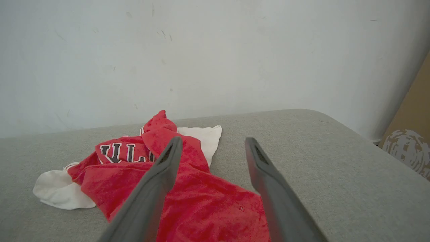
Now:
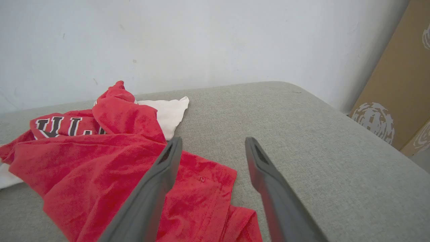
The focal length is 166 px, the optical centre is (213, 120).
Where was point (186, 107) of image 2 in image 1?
[220, 135]
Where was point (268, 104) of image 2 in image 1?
[297, 133]
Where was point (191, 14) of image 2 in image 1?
[223, 50]
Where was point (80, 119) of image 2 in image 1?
[134, 145]
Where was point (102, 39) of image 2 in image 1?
[145, 72]
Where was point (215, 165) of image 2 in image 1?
[252, 195]
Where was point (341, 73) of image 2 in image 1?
[369, 99]
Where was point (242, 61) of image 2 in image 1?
[268, 89]
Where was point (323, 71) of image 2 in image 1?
[351, 97]
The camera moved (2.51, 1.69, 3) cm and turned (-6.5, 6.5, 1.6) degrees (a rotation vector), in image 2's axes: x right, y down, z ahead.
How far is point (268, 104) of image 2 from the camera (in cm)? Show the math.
In image 1: (297, 133)
Lens distortion: small
Without the rotation = (297, 133) rotated by (6.5, -6.5, -1.6) degrees = (274, 112)
Parallax in y = 112 - 104 = 8 px, too small to triangulate
Depth ≈ 34.0 cm
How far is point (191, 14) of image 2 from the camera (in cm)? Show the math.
In image 1: (223, 50)
Lens distortion: small
Without the rotation = (223, 50) rotated by (6.5, -6.5, -1.6) degrees = (202, 27)
Parallax in y = 27 - 14 = 13 px
Pixels from centre = 27 - 120 = -93 px
Depth = (focal length · move down - pixels from centre · move ahead) / parallax = (166 · 1.69 - (-93) · 3) / 13 = (280.54 - (-279)) / 13 = 559.54 / 13 = 43.0 cm
